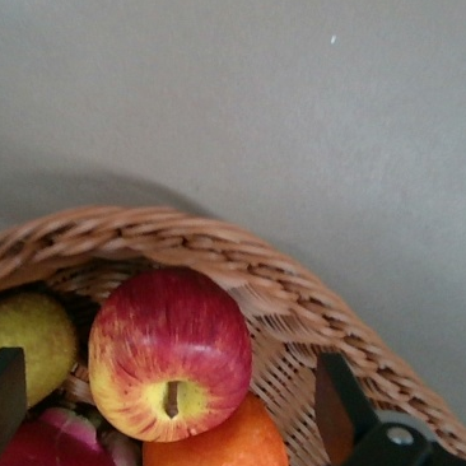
Prompt: What is the Euclidean distance from the gripper fingertips to the apple at pixel (168, 340)? Reply in plain English.
Response: Distance from the fingertips to the apple at pixel (168, 340): 2.6 centimeters.

Prompt: fingertips to the yellow-green fruit at pixel (29, 321), full move in tool frame pls
Use a full sentence.
Response: Relative to the gripper's fingertips, the yellow-green fruit at pixel (29, 321) is positioned 6.1 centimeters to the left, 0.6 centimeters up and 4.0 centimeters forward.

Prompt: Could you work out how far sideways the hand needs to shift to line up with the basket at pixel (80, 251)? Use a full sentence.
Response: The lateral offset of the basket from the gripper fingertips is 3.7 centimeters to the left.

Prompt: alignment move for the orange fruit at pixel (240, 456)? Use a full sentence.
Response: Depth aside, aligning with the orange fruit at pixel (240, 456) needs a move of 2.6 centimeters to the right and 4.9 centimeters down.

Prompt: depth from camera for the orange fruit at pixel (240, 456)
Use a full sentence.
Response: The distance between the lens and the orange fruit at pixel (240, 456) is 20.2 centimeters.

Prompt: What up/down adjustment of the end effector, in its own frame, centers it on the basket? Use a full sentence.
Response: The up/down move of the end effector in its own frame that lines it up with the basket is 3.7 centimeters up.

